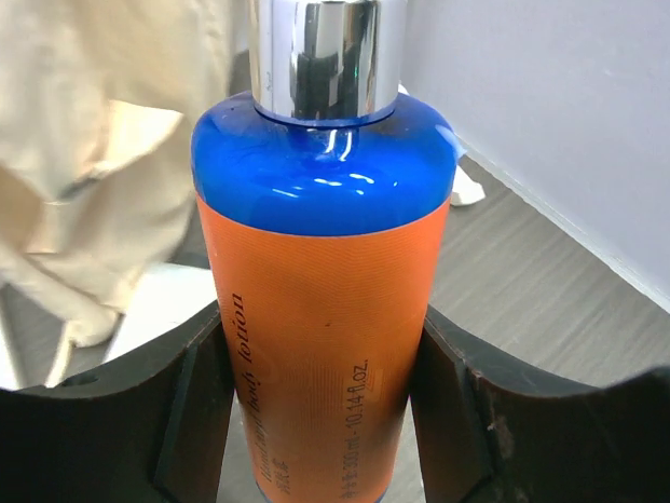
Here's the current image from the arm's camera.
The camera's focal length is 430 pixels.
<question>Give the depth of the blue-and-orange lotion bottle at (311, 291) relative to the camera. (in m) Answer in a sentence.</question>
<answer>The blue-and-orange lotion bottle at (311, 291) appears at a camera distance of 0.080 meters.</answer>
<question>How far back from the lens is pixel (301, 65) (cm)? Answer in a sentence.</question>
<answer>The depth of pixel (301, 65) is 7.0 centimeters.</answer>
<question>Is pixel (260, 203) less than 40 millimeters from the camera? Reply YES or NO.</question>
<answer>NO.</answer>
